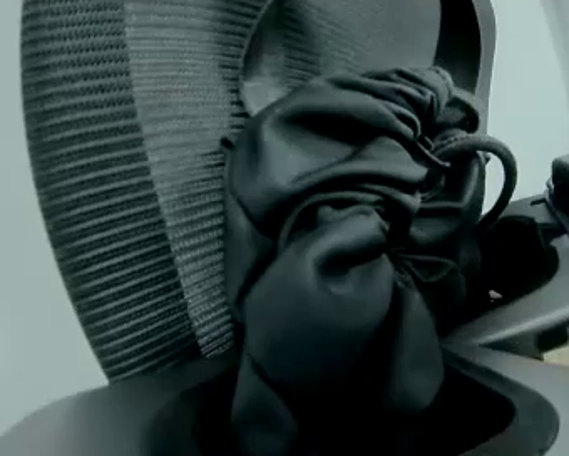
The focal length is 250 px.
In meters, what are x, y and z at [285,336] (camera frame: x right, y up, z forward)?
(-0.001, -0.035, 0.079)

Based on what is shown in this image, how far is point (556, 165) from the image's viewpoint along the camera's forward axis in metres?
0.10

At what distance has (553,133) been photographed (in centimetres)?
85.3

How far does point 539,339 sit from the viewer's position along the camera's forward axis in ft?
0.24

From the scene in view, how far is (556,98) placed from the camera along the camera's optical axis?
27.85 inches

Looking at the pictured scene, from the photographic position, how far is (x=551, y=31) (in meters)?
0.47

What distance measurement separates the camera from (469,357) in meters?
0.07

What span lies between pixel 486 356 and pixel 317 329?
6.7 cm

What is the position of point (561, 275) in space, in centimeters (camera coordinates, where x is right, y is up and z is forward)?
(13.3, -2.6, 7.7)

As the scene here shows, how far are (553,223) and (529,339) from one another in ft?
0.27

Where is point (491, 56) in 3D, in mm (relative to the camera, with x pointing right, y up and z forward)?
(287, 257, 243)

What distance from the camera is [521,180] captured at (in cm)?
85.1

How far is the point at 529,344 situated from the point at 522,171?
1260mm

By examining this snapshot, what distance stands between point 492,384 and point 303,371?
62 mm

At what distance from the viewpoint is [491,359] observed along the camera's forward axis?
6.7 centimetres

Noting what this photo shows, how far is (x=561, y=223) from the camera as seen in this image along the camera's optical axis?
95mm
